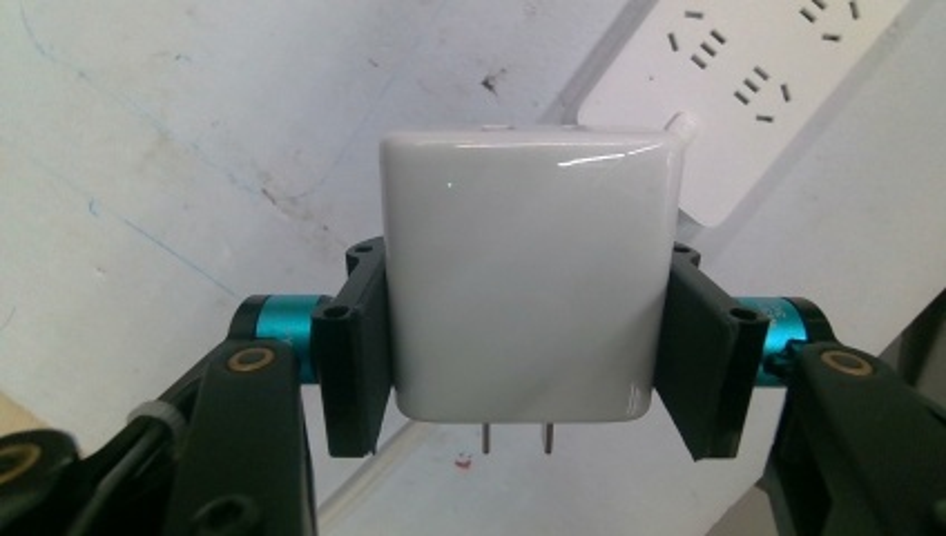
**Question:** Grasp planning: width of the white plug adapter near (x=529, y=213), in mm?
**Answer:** I'd estimate 51 mm.

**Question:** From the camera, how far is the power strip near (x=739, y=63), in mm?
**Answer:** The camera is 210 mm from the power strip near (x=739, y=63).

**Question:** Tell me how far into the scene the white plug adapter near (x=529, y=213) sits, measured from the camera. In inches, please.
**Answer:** 3.3 in.

